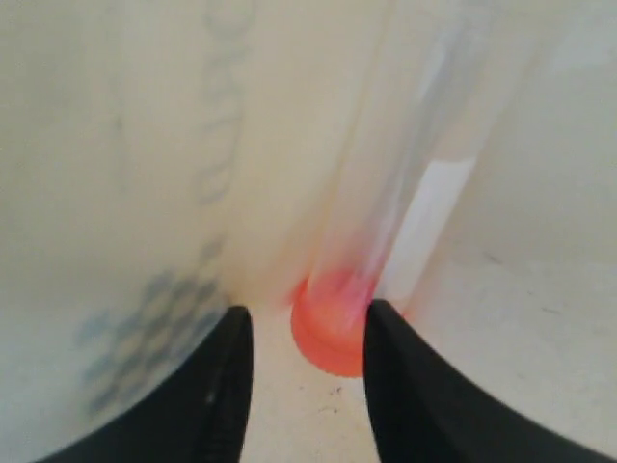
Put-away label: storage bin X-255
What is the distance between the camera and pixel [471, 315], in cm? Round it. Reply in plain English.
It's 14 cm away.
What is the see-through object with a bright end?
It looks like a clear plastic tube or tube-shaped container with a red-orange end.
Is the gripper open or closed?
The gripper is open, with a gap between its two dark fingers.
What's the range from the camera to the red-orange cap at pixel [334, 338], in cm? Round it. Reply in plain English.
It's roughly 15 cm from the lens.
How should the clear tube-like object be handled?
Grip it gently around its sides so that it isn't squeezed too hard or dropped.
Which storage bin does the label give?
Bin X-255
